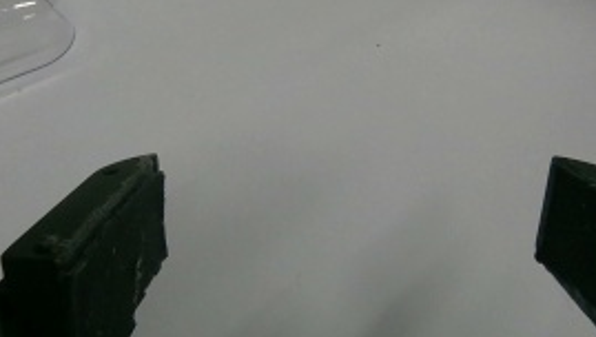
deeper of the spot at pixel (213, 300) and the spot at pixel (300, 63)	The spot at pixel (300, 63)
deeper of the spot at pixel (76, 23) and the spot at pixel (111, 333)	The spot at pixel (76, 23)
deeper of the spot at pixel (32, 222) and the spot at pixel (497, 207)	The spot at pixel (497, 207)
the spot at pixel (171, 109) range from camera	18.6 centimetres
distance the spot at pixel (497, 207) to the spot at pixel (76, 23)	18.9 centimetres
